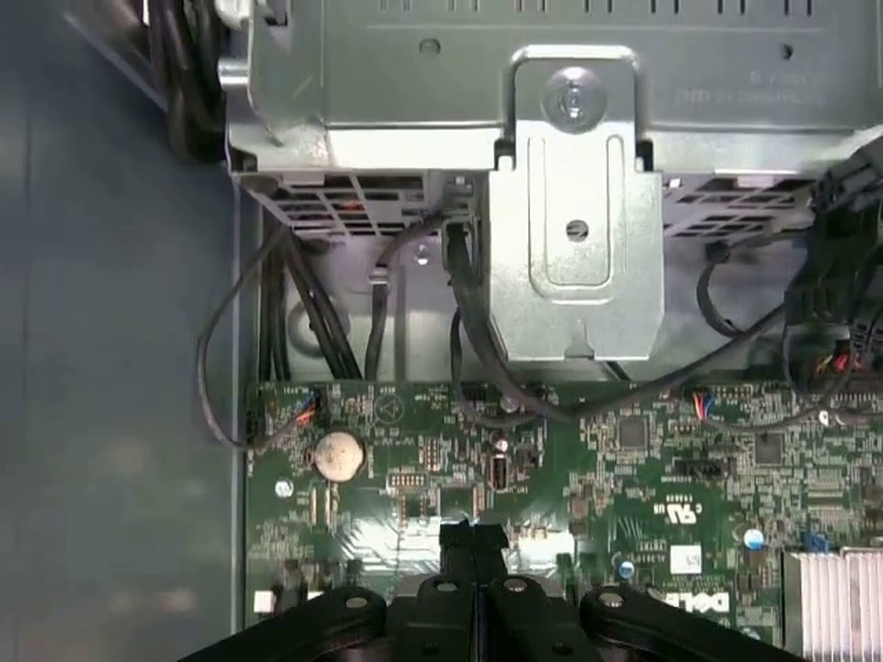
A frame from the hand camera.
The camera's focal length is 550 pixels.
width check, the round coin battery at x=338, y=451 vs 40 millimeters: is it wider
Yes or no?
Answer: No.
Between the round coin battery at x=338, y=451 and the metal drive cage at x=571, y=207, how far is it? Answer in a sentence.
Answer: In the real scene, the metal drive cage at x=571, y=207 and the round coin battery at x=338, y=451 are separated by 136 millimeters, point to point.
